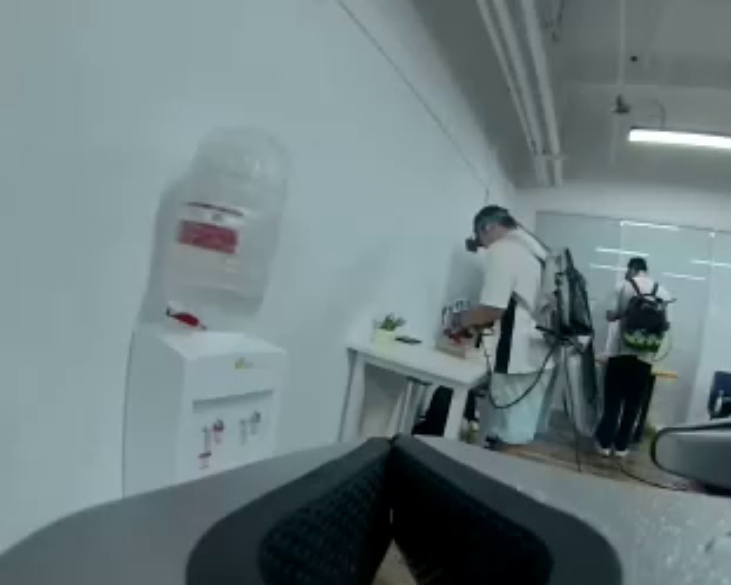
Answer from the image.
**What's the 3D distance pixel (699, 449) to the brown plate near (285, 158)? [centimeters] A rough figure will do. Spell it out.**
can't see any brown plate

